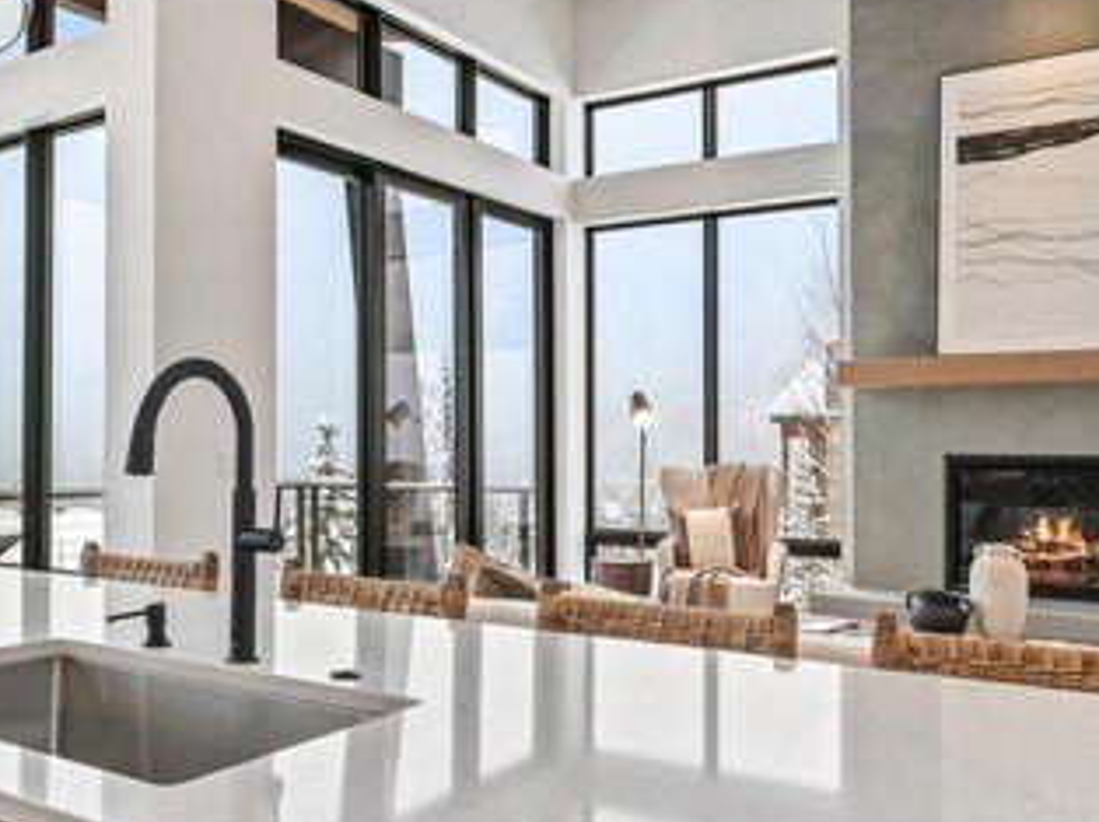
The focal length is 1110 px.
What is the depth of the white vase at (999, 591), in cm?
333.2
